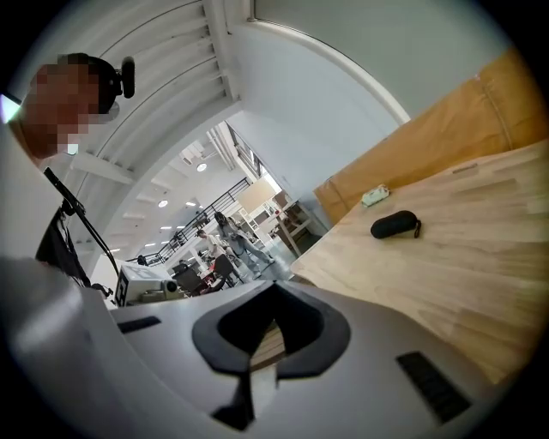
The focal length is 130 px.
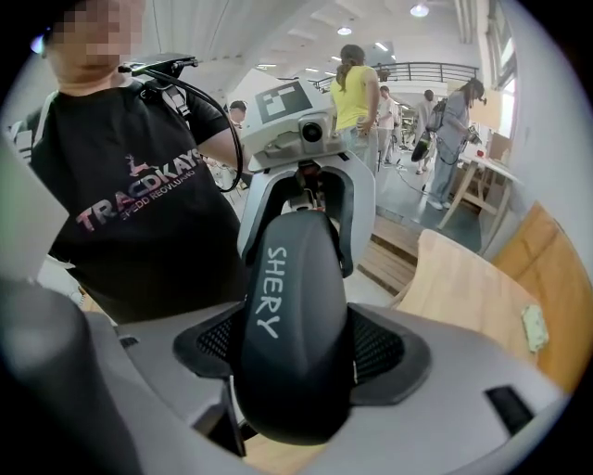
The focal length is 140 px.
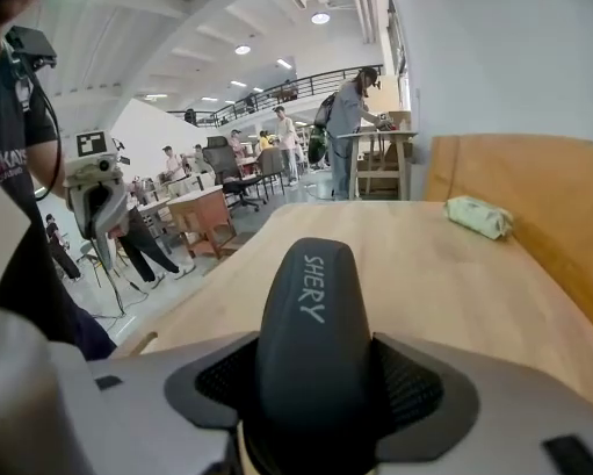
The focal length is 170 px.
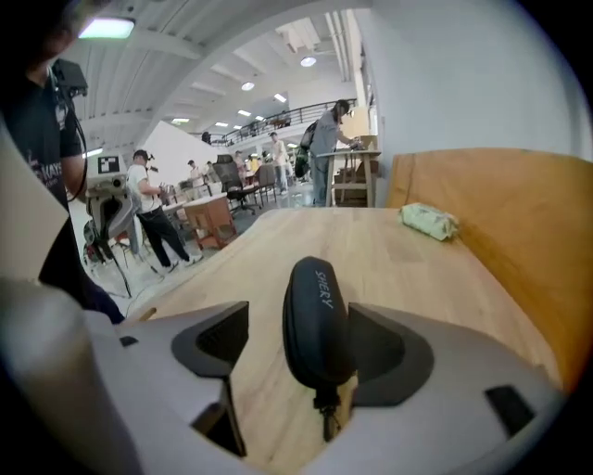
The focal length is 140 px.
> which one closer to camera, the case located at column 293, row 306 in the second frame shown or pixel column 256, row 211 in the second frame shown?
the case located at column 293, row 306 in the second frame shown
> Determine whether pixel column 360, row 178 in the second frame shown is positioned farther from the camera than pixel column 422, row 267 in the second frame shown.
no
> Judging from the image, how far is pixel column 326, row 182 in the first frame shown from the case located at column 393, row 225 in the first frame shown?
38.1 in
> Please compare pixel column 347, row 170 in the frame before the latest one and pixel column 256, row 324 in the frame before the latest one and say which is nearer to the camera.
pixel column 256, row 324 in the frame before the latest one
